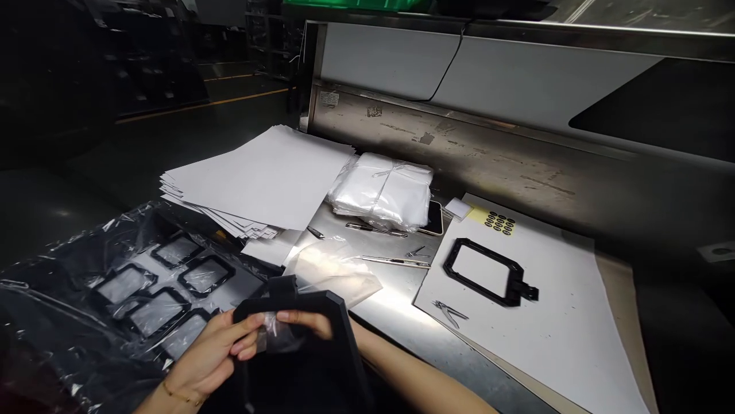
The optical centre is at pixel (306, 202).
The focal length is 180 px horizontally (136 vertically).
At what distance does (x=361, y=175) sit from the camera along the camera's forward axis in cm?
48.6

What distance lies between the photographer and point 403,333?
0.310 m

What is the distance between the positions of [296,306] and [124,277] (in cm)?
74.7

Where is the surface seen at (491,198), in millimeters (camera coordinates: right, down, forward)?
(564, -18, 554)

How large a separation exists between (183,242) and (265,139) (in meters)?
0.620

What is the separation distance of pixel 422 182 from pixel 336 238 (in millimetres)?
302

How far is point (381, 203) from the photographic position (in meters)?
0.426

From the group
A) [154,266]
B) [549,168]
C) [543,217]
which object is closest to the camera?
[549,168]

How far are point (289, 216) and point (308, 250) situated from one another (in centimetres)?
10.8

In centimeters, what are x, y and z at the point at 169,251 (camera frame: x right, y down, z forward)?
(-51.8, 24.3, 68.1)

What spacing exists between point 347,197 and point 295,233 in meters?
0.170

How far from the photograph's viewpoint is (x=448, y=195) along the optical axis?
1.851ft

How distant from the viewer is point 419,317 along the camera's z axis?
32.5cm

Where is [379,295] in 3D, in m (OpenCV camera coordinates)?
(0.137, 0.234, 0.345)

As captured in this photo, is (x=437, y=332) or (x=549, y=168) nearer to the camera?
(x=437, y=332)

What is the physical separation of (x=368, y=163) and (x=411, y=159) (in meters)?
0.191

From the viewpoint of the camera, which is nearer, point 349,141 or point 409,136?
point 409,136

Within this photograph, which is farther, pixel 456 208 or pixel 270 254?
pixel 456 208

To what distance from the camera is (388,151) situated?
0.626m

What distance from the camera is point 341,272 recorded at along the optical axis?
36.7 cm

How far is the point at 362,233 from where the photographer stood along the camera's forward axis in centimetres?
44.4

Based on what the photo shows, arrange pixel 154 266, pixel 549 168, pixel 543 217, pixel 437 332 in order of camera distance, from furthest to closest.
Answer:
pixel 154 266 → pixel 543 217 → pixel 549 168 → pixel 437 332

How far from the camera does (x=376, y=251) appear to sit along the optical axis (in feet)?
1.349
